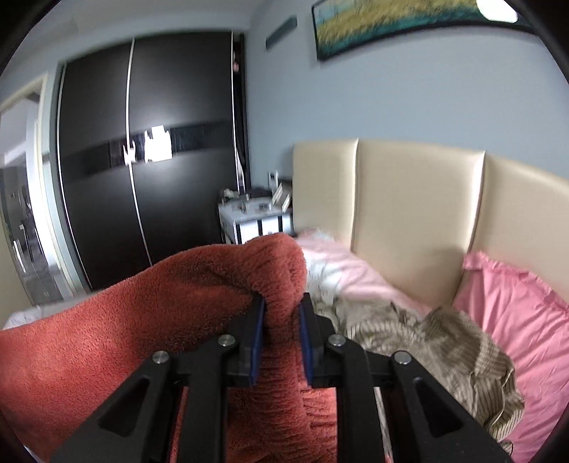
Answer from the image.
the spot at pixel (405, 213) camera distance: 67.7 cm
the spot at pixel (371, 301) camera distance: 56.1 cm
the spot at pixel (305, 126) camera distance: 121.3 cm
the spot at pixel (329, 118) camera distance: 103.2 cm
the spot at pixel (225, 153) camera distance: 190.7 cm
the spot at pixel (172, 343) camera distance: 10.3 cm
